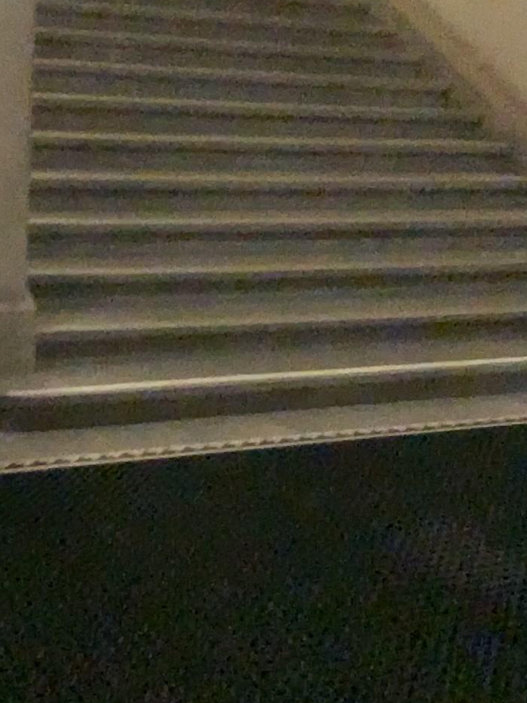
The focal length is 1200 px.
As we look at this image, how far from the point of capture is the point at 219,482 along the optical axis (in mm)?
4019

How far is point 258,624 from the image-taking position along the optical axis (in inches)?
120

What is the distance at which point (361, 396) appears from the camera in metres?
4.97

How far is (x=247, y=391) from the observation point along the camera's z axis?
16.0 feet

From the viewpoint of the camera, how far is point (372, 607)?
3.20 m

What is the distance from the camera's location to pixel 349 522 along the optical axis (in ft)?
12.4

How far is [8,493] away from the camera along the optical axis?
3.77 metres

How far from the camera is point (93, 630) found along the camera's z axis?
295 centimetres

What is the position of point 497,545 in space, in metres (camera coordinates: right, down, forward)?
(0.70, 0.58, 3.68)

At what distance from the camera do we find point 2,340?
4.73m
